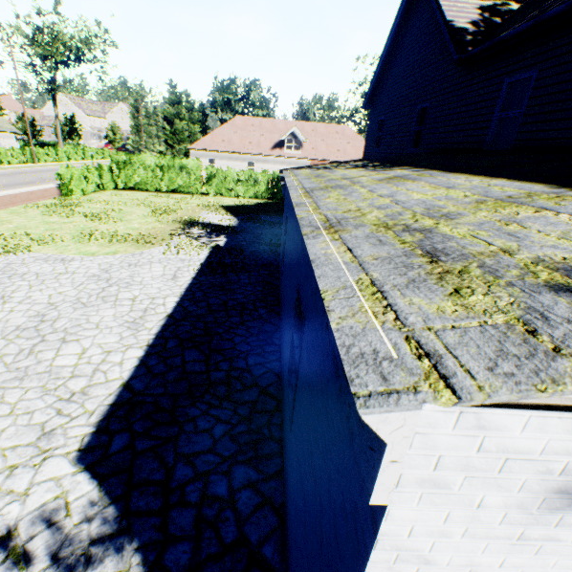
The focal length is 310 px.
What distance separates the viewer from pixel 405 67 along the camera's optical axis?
13527 millimetres

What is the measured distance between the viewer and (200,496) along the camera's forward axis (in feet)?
12.6

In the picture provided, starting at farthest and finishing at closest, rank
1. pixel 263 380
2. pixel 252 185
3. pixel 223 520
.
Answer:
1. pixel 252 185
2. pixel 263 380
3. pixel 223 520

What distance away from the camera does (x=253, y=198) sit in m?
27.1

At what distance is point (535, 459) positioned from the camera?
0.87 m

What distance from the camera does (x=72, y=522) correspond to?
345cm

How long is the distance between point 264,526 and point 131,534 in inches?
58.7

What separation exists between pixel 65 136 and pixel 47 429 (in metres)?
69.9

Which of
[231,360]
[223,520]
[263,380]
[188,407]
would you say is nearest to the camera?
[223,520]

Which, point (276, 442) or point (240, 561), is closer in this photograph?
point (240, 561)

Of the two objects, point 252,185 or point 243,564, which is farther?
point 252,185

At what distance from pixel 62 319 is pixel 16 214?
12663 mm

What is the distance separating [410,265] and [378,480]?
3.46 feet

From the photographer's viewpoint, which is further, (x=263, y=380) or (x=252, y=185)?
(x=252, y=185)

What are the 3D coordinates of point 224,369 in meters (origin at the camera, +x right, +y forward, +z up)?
(-1.23, 6.06, -1.66)

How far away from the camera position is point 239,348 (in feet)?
22.1

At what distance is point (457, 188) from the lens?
3441 millimetres

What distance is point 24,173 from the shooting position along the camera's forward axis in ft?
97.2

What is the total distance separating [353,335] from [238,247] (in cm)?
1281

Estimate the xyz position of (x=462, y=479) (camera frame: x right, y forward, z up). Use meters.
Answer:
(0.51, 0.90, -0.56)

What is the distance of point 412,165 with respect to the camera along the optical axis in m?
6.58

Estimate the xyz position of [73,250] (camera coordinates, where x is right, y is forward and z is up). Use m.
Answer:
(-8.07, 11.43, 1.36)

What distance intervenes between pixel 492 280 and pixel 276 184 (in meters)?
26.6
